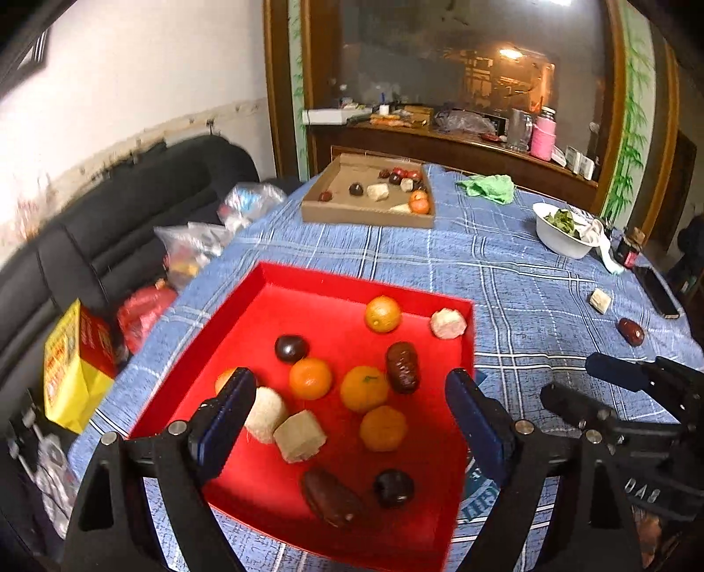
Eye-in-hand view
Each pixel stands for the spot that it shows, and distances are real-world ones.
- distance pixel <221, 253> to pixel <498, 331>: 37.5 centimeters
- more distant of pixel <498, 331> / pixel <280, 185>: pixel <280, 185>
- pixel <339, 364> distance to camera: 23.3 centimeters
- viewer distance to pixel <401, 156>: 89.4 centimeters
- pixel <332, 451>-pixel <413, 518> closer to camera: pixel <413, 518>
